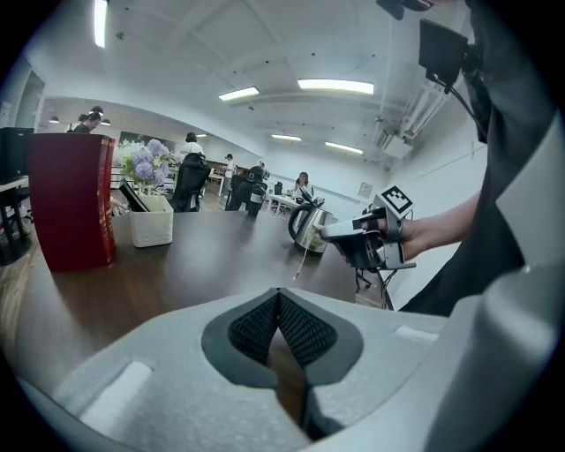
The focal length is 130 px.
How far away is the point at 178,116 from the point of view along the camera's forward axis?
2.630 m

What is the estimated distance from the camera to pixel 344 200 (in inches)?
180.51

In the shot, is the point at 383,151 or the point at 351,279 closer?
the point at 351,279

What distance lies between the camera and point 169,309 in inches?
6.83

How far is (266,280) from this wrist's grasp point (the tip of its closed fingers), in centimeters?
26.1

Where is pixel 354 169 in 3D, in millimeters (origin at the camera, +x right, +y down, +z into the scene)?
(2793, -2006, 4382)

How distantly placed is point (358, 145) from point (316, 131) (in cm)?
152.3

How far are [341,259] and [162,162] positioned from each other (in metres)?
0.817

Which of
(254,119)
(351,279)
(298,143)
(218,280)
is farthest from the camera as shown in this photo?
(298,143)

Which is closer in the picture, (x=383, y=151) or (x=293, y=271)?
(x=293, y=271)

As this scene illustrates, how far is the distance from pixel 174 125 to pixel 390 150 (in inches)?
246.92

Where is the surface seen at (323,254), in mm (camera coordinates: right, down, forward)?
(216, 152, 625)

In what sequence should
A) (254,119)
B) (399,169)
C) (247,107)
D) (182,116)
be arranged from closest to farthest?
(182,116) → (399,169) → (247,107) → (254,119)

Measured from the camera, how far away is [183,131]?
3265 millimetres

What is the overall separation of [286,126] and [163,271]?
5.502 meters

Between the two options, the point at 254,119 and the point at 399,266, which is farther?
the point at 254,119

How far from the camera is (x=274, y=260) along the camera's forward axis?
1.490 feet

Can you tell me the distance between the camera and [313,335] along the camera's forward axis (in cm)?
6.3

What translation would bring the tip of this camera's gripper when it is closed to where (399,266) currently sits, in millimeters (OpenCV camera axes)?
(198, 20, 68)

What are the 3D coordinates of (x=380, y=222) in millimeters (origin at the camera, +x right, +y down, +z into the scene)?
(183, -2, 209)

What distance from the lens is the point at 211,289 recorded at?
0.848 feet

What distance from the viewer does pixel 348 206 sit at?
4.542m

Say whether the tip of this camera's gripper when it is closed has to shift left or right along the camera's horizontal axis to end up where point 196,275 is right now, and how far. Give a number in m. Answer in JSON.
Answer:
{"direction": "left", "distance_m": 0.206}

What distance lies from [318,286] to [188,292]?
0.345 metres

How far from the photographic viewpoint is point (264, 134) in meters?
5.193

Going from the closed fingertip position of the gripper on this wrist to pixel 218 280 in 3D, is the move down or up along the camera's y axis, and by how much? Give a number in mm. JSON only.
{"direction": "down", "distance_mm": 83}

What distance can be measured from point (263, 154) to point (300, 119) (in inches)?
91.61
